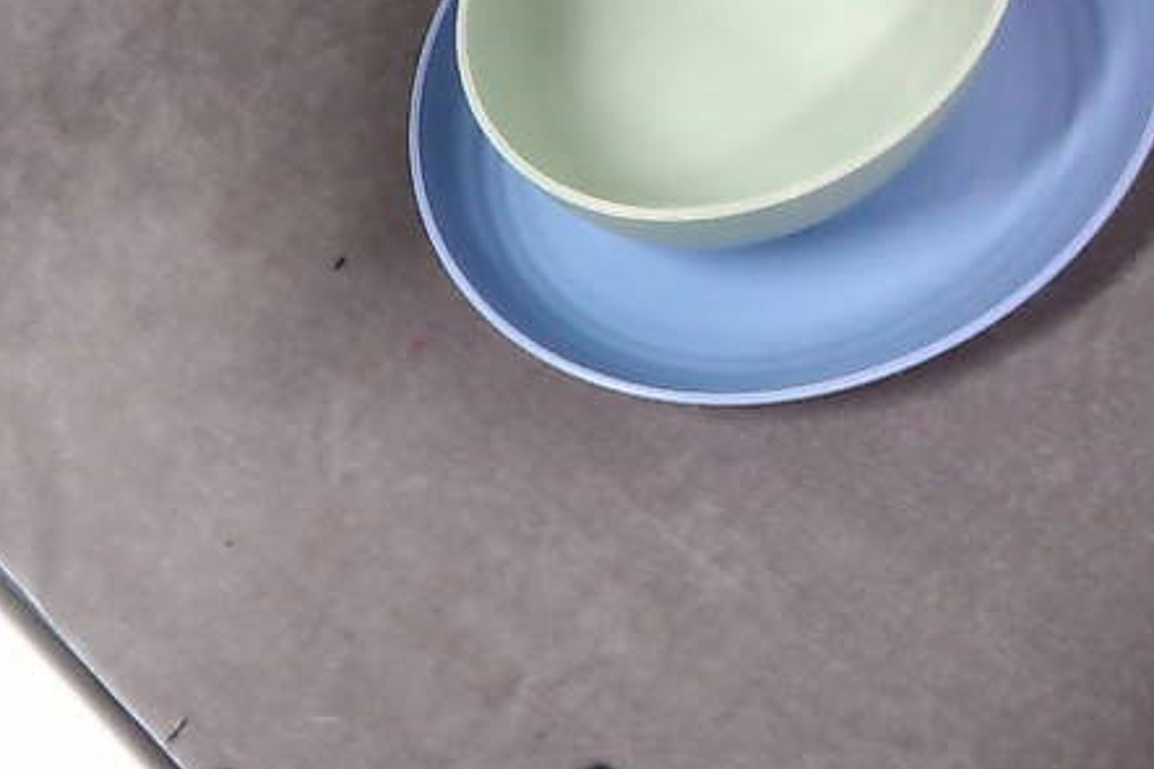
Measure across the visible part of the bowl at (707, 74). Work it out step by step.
True size ≈ 12.7 cm
Opposite edges: (462, 74), (970, 74)
Size in the image = 970 - 462 = 508 px
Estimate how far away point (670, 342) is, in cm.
33.1
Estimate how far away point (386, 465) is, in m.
0.359
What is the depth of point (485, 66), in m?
0.327
